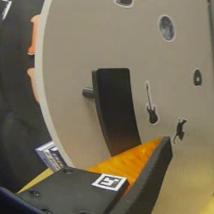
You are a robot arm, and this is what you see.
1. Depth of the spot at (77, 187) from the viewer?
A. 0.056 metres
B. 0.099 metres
B
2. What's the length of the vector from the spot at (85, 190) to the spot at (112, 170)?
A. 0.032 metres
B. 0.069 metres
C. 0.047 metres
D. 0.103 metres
A
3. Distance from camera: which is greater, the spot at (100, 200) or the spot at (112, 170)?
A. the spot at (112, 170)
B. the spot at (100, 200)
A
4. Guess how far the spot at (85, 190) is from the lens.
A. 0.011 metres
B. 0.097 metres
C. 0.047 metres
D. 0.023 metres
B
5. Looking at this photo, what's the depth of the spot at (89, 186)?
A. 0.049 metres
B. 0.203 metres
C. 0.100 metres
C
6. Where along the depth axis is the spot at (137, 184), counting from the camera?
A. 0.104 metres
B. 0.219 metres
A
